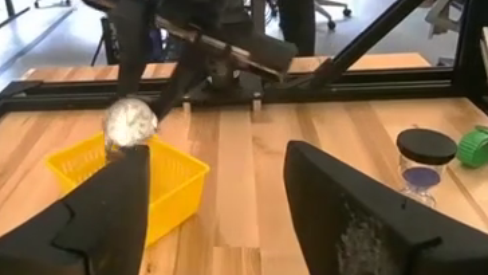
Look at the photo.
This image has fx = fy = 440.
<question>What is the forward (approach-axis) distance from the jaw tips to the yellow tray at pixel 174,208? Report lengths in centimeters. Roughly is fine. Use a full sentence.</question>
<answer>The approach-axis offset between the TCP and the yellow tray at pixel 174,208 is 26 cm.</answer>
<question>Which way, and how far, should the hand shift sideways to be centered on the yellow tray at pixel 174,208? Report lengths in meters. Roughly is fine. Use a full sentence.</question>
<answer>Taken left-right from the claw, the yellow tray at pixel 174,208 is located 0.02 m left.</answer>
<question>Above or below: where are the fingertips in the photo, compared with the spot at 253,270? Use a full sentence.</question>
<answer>In the photo, the fingertips are above the spot at 253,270.</answer>
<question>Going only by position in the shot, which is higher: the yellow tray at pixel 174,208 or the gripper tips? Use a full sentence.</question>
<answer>In the shot, the gripper tips appear higher than the yellow tray at pixel 174,208.</answer>
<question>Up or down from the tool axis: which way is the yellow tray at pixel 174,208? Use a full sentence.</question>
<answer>In the end effector's frame, pointing straight at the yellow tray at pixel 174,208 requires the gripper to move down.</answer>
